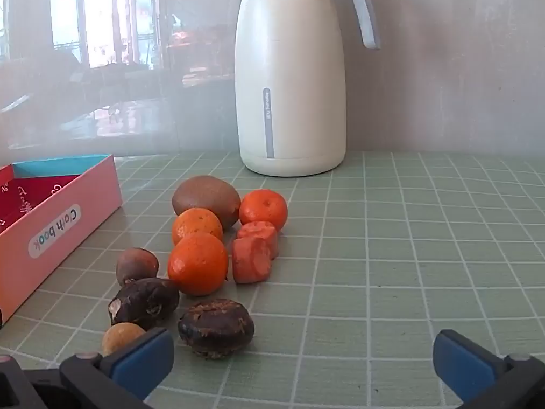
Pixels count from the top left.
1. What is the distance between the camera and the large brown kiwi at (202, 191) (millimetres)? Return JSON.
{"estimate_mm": 316}
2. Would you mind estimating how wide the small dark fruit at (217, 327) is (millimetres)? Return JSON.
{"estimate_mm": 39}
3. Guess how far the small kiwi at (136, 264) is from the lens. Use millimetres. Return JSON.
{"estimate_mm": 249}
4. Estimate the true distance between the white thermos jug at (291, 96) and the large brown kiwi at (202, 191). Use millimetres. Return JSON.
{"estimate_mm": 155}
